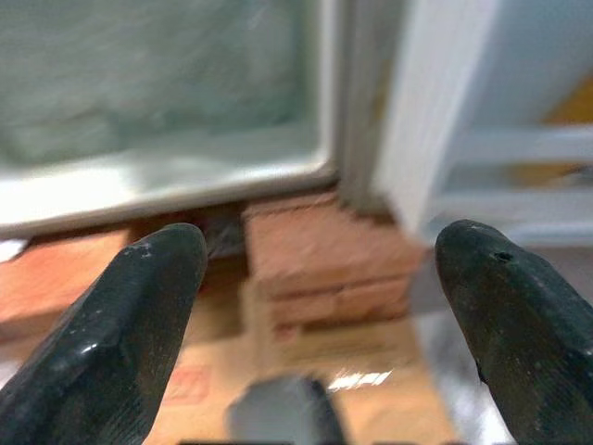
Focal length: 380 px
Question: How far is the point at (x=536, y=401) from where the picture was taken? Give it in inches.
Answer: 2.5 inches.

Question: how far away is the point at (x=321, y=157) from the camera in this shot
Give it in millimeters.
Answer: 433 millimeters.

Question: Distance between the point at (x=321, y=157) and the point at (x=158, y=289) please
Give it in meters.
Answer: 0.378 meters.

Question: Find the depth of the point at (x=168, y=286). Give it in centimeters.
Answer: 7.5 centimeters.

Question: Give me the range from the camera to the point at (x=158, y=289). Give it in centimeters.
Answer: 7.0 centimeters.

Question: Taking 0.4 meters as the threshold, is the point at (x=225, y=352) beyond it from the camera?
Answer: Yes.

